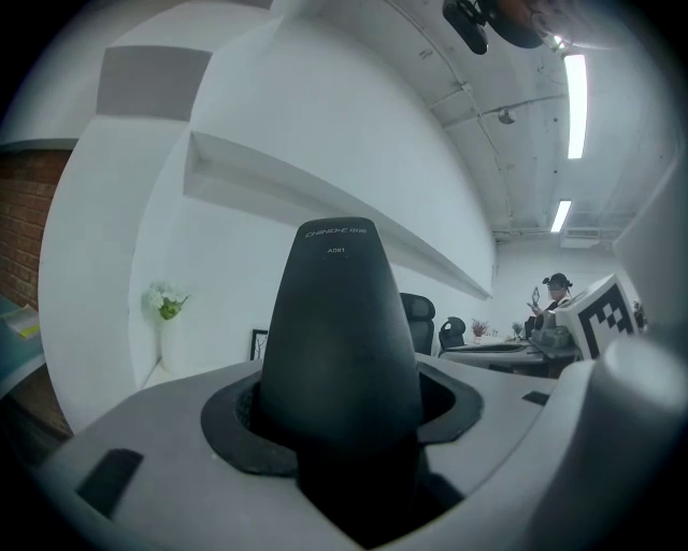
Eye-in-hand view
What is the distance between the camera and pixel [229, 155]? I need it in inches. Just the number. 15.3
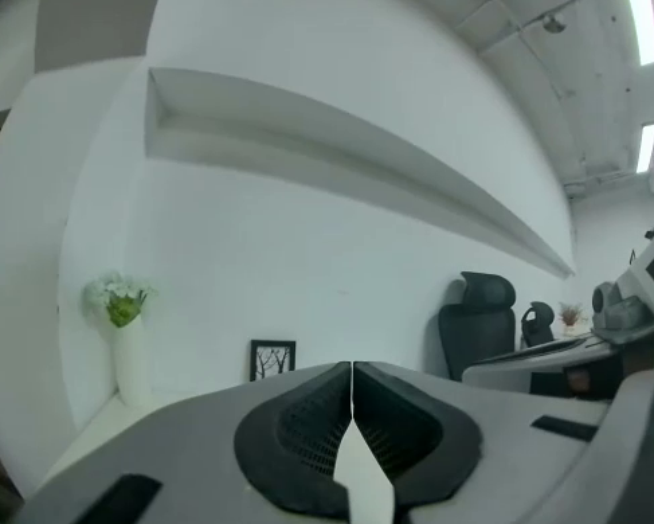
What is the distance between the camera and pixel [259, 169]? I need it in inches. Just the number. 20.1
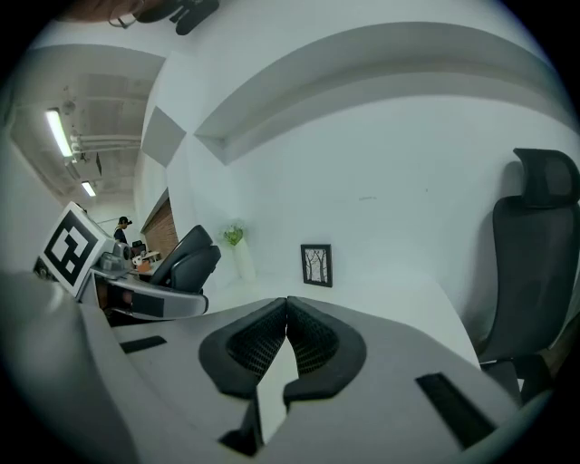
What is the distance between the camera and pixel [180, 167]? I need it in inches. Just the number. 20.3
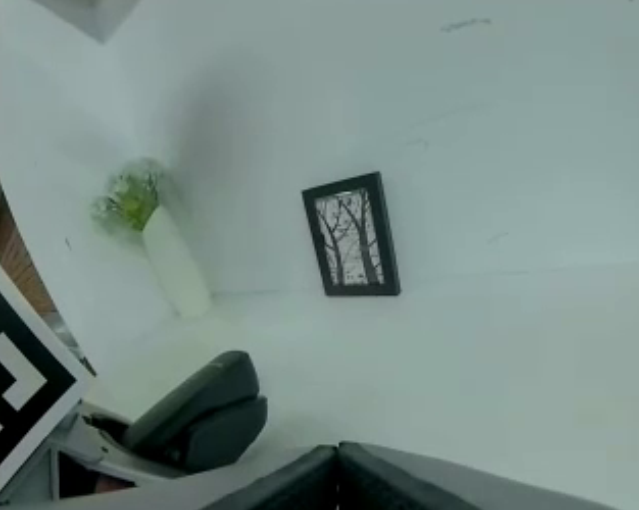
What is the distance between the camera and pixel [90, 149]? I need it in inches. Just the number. 18.8
